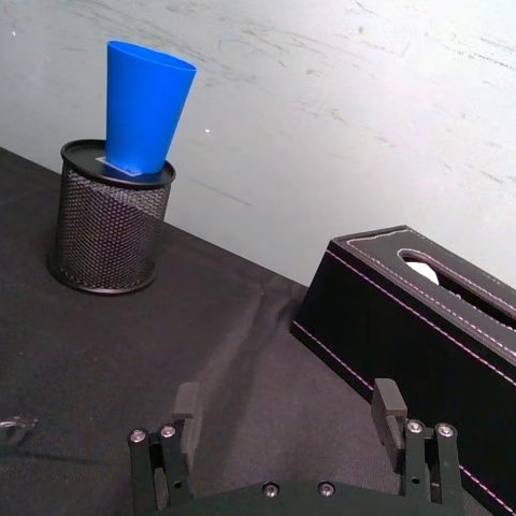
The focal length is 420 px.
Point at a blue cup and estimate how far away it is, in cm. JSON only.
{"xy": [147, 81], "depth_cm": 27.9}
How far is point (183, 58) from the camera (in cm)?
65.9
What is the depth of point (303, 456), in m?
0.255
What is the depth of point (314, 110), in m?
0.620
